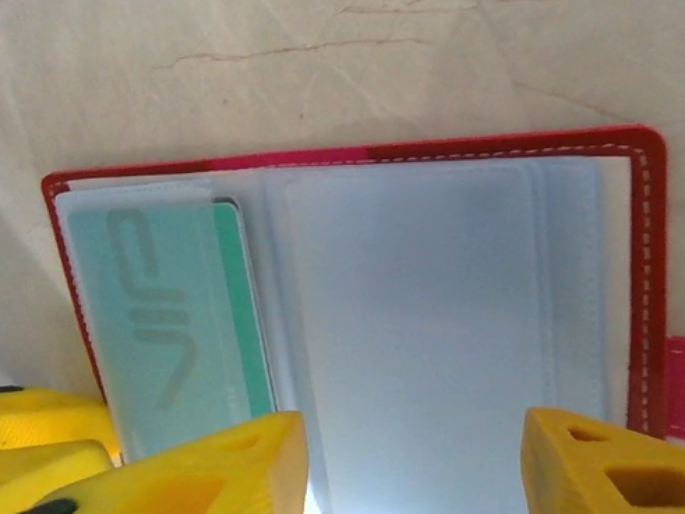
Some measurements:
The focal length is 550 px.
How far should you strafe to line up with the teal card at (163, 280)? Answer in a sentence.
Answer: Centering the tool tip on the teal card at (163, 280) calls for a sideways translation of 61 mm left.
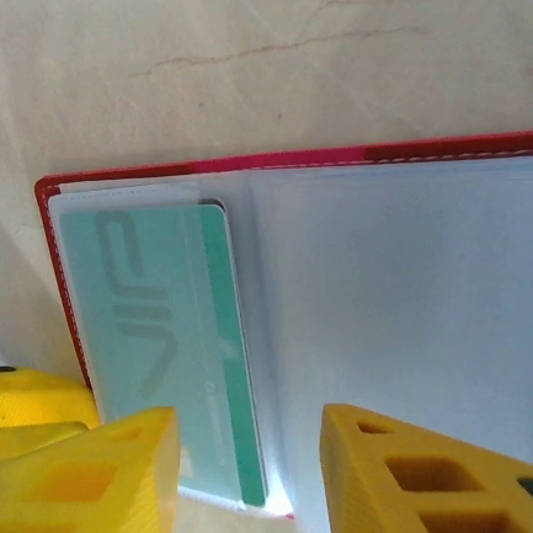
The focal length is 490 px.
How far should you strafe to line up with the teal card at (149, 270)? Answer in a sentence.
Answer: Centering the tool tip on the teal card at (149, 270) calls for a sideways translation of 25 mm left.
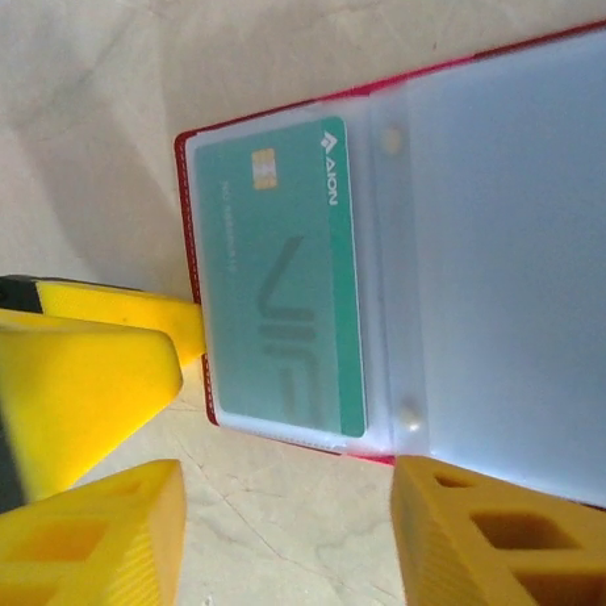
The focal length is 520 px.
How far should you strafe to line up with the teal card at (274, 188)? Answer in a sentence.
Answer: Centering the tool tip on the teal card at (274, 188) calls for a sideways translation of 3 mm left.
